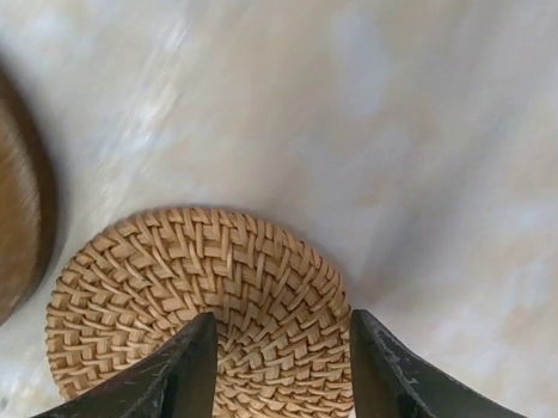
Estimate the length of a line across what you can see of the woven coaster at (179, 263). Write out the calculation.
Real span ~ 9.5 cm
Edges: (77, 255), (346, 416)
Span in the image = sqrt((346 - 77)**2 + (416 - 255)**2) = 313 px
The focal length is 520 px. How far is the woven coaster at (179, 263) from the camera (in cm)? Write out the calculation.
Distance = focal length * real span / span in the image = 520 * 9.5 / 313 = 15.8 cm
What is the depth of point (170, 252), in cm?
14.6
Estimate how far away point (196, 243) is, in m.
0.145
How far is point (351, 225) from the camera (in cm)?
14.5
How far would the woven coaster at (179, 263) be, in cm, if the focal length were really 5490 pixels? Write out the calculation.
Distance = focal length * real span / span in the image = 5490 * 9.5 / 313 = 166.6 cm
